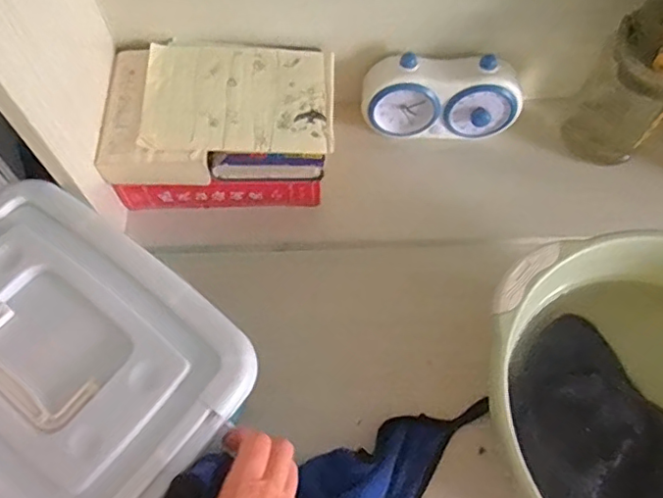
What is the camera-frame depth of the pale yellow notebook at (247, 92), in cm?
59.0
